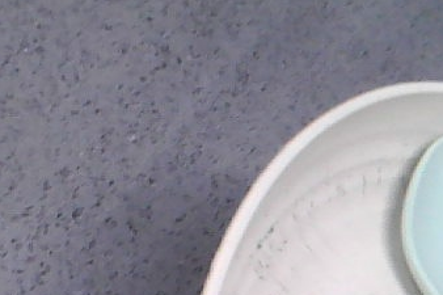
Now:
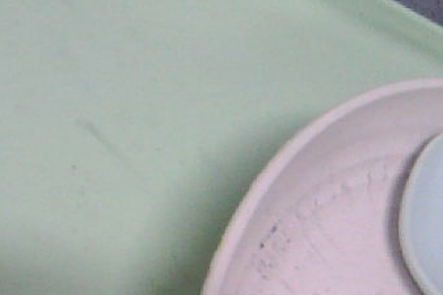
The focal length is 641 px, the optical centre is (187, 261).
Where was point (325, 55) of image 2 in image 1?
out of view
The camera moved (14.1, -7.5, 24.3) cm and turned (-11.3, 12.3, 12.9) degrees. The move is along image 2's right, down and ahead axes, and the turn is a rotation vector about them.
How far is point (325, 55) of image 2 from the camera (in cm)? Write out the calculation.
Match in image 1: out of view, so can't triangulate
Estimated depth ~ 21.8 cm
